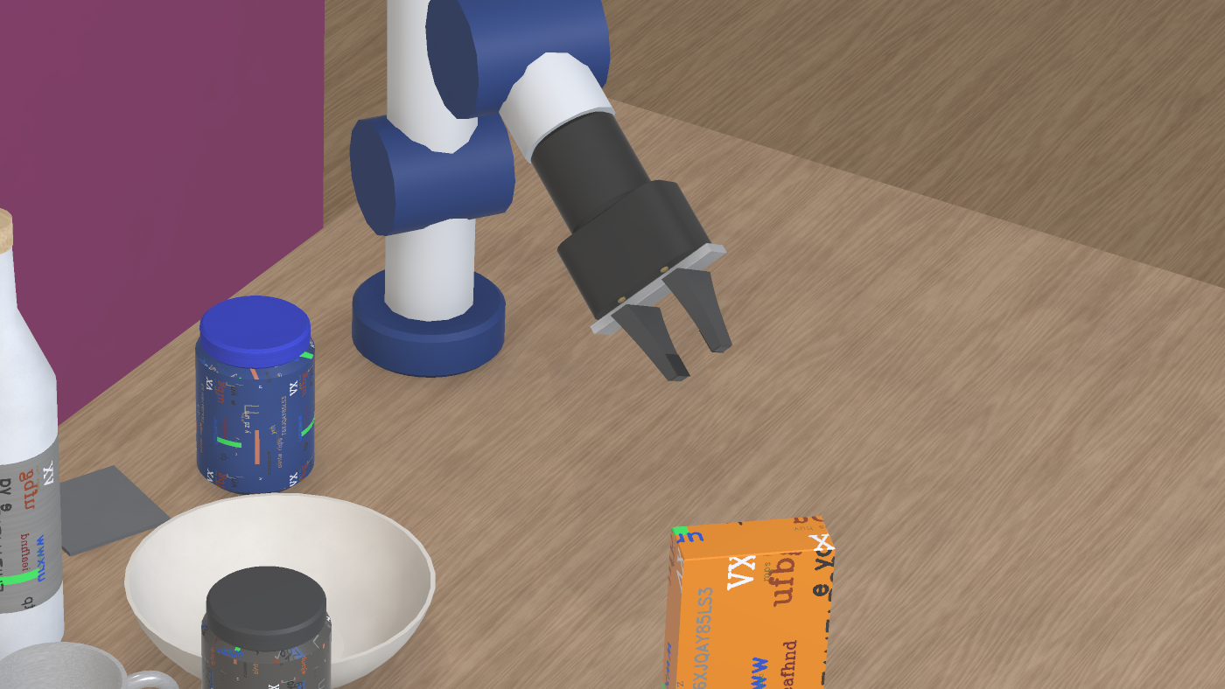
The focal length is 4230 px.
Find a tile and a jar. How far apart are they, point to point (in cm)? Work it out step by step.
Tile: pixel (104, 511), depth ≈ 280.0 cm
Jar: pixel (255, 395), depth ≈ 278.0 cm
Difference across the image ≈ 12.7 cm
Depth difference = 280.0 − 278.0 = 2.0 cm
Distance = √(difference across the image² + depth difference²) = √(12.7² + 2.0²) = 12.9 cm
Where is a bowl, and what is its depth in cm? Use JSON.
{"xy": [297, 535], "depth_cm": 273.2}
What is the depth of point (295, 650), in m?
2.473
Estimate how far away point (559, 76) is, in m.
2.605
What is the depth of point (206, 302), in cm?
403.2
